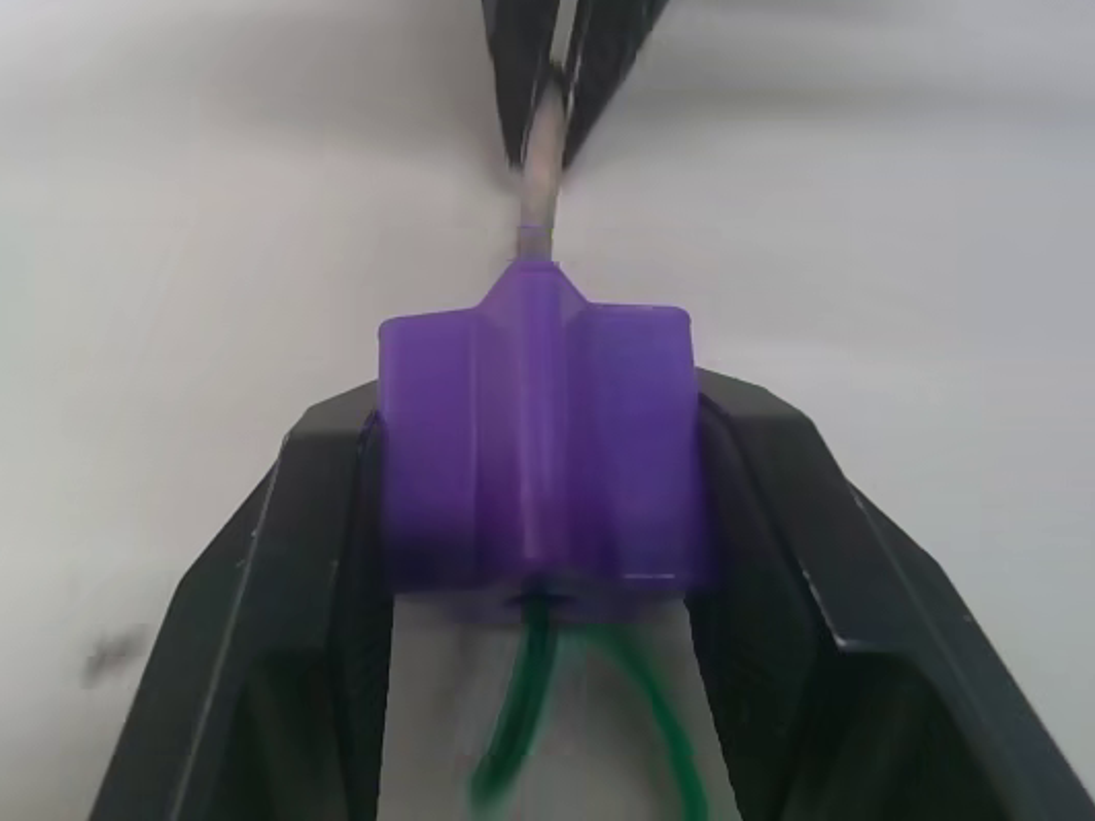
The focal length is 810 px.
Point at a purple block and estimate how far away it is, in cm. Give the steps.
Position in the image: (540, 408)
Edge pixels: (525, 261), (551, 594)
Span in pixels = √((551 − 525)² + (594 − 261)²) = 334 px
Actual span ≈ 3.2 cm
Distance = focal length × actual span ÷ span in pixels = 810 × 3.2 ÷ 334 = 7.8 cm
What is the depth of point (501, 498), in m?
0.072
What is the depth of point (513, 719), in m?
0.085
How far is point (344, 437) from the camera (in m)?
0.074
